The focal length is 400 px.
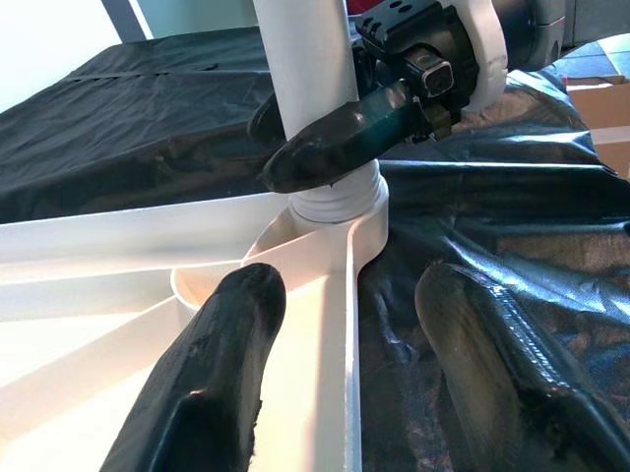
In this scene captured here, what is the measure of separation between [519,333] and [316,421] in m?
0.10

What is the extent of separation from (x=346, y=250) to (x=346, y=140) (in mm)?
50

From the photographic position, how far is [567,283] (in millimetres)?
169

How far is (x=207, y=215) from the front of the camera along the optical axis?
212mm

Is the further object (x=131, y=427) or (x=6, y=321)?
(x=6, y=321)

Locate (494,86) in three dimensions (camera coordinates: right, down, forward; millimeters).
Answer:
(70, -60, 160)

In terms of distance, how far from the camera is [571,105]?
10.22 inches

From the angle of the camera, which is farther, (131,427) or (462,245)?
(462,245)

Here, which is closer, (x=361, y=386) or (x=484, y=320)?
(x=484, y=320)

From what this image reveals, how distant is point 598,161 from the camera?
0.22 meters

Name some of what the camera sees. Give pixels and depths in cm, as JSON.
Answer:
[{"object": "leg", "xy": [305, 59], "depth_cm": 14.9}]

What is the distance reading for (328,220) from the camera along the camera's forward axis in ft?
0.61

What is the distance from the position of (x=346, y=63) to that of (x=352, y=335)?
0.10 metres

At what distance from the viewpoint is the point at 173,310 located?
167 mm

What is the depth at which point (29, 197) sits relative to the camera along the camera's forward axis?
28.4cm

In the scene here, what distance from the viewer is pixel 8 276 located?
234mm

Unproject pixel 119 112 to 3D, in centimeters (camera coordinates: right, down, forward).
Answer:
(-19.0, -11.8, 37.7)

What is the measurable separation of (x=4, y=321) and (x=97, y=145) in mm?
181
